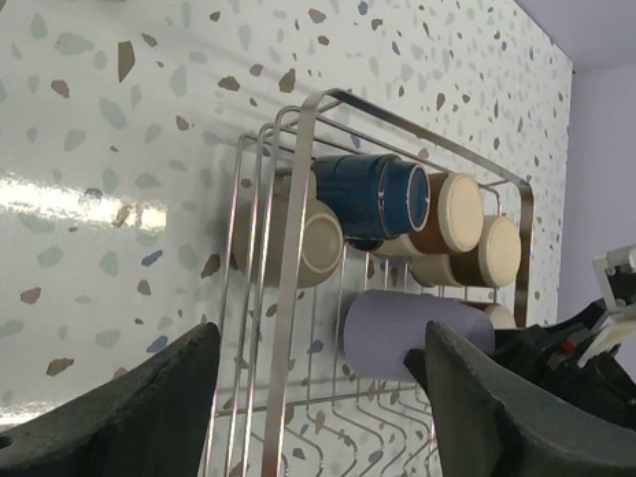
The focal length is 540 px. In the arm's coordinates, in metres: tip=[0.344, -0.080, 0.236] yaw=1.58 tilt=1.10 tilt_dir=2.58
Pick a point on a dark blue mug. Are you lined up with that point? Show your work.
Dark blue mug: at (376, 195)
Spot straight below the gripper: (42, 286)
Error right in the image ≈ 0.183 m
Error up in the image ≈ 0.059 m
Image right, in the arm's axes = (cos(yaw), sin(yaw)) = (cos(1.58), sin(1.58)) = (-0.009, 1.000)
Image up, in the arm's axes = (-sin(yaw), cos(yaw)) = (-1.000, -0.009)
Move = error right × image right + error up × image up = 0.183 × (-0.009, 1.000) + 0.059 × (-1.000, -0.009) = (-0.061, 0.182) m
Target = tip + move = (0.344, -0.080) + (-0.061, 0.182) = (0.283, 0.102) m
Length of the move = √((-0.061)² + 0.182²) = 0.192 m
Lined up (within 0.02 m)? 0.192 ≥ 0.02, so no
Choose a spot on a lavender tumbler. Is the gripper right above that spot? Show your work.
Lavender tumbler: at (385, 325)
Spot straight below the gripper: (42, 286)
Error right in the image ≈ 0.232 m
Error up in the image ≈ -0.039 m
Image right, in the arm's axes = (cos(yaw), sin(yaw)) = (cos(1.58), sin(1.58)) = (-0.009, 1.000)
Image up, in the arm's axes = (-sin(yaw), cos(yaw)) = (-1.000, -0.009)
Move = error right × image right + error up × image up = 0.232 × (-0.009, 1.000) + (-0.039) × (-1.000, -0.009) = (0.037, 0.232) m
Target = tip + move = (0.344, -0.080) + (0.037, 0.232) = (0.381, 0.152) m
Length of the move = √(0.037² + 0.232²) = 0.235 m
Lined up (within 0.02 m)? 0.235 ≥ 0.02, so no
